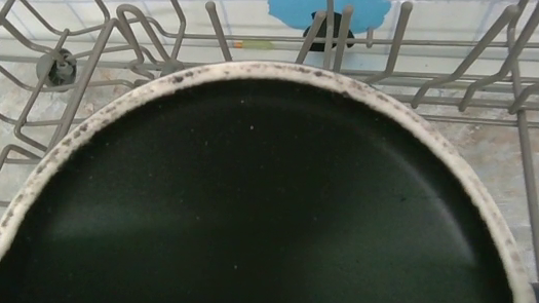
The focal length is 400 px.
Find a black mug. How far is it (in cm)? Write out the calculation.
Pixel: (251, 220)
Edge pixels: (8, 206), (496, 206)
Size in pixels = 496 - 8 = 488 px
Physical size ≈ 7.0 cm
Distance = focal length · physical size / size in pixels = 400 · 7.0 / 488 = 5.7 cm
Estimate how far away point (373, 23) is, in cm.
30.2
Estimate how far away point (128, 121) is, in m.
0.060
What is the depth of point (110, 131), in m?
0.060
